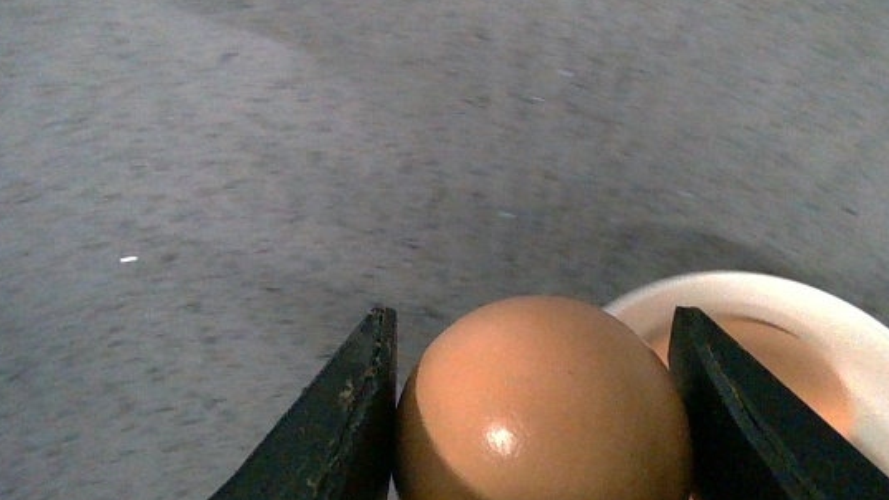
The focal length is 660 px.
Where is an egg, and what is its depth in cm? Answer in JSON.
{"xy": [543, 431], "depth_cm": 7.8}
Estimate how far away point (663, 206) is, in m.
0.237
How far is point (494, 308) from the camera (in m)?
0.093
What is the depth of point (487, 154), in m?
0.250
